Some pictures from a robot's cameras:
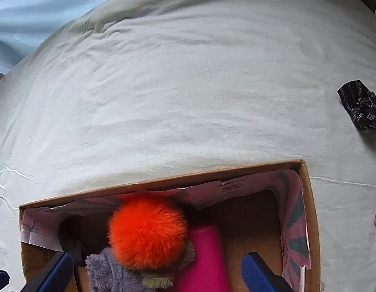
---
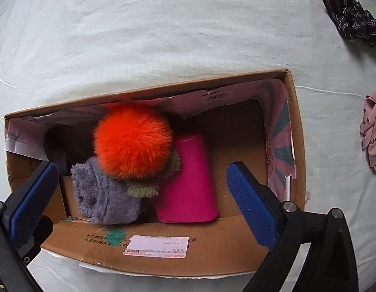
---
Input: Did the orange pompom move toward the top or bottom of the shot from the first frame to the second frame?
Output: Top
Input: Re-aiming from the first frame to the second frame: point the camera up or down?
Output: Down
